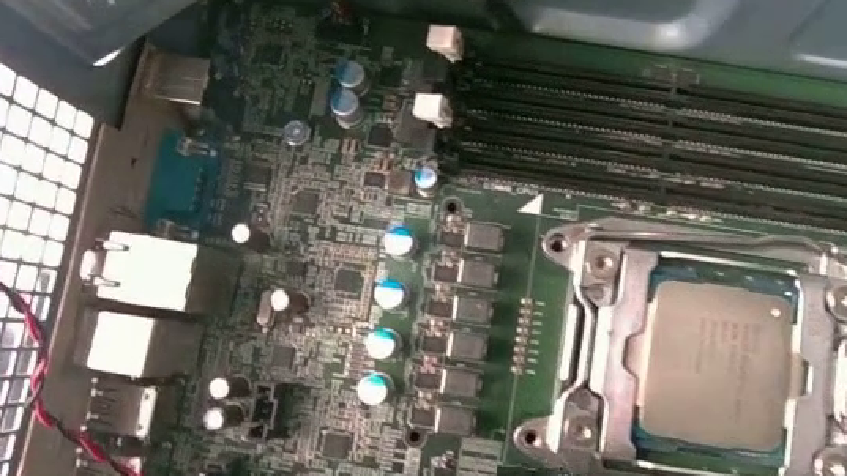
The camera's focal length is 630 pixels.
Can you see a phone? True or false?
False.
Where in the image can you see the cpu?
column 718, row 361
